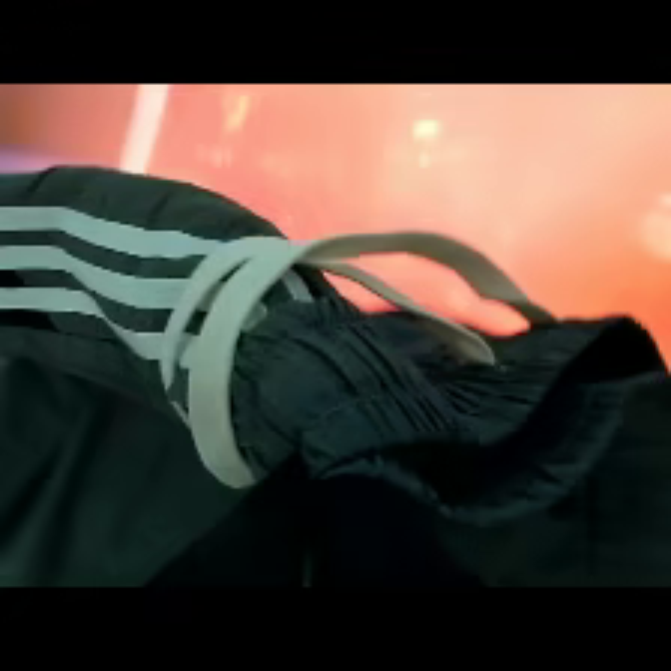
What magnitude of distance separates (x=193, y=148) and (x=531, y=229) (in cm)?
20.0

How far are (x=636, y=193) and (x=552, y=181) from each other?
36 mm

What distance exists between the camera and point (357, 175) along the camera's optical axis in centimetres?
36.5

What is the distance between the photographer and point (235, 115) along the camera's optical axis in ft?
1.301

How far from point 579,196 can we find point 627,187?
20 millimetres

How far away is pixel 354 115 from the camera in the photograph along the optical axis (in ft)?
1.203

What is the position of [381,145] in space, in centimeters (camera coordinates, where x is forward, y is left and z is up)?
(36.0, -4.7, 11.9)

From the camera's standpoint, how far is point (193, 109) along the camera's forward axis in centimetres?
40.3

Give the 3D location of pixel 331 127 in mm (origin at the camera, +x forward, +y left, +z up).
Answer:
(372, -21, 133)

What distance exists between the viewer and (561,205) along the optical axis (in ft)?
1.052

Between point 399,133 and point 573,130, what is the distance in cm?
8.4

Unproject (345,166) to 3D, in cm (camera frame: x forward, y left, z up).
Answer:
(36.8, -2.9, 11.1)

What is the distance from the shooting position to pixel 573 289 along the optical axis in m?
0.317

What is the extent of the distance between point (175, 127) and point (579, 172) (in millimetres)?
227

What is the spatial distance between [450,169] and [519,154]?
0.033 metres

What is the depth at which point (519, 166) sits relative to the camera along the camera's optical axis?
1.081 feet

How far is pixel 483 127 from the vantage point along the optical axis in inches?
13.29

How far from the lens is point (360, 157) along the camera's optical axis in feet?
1.198
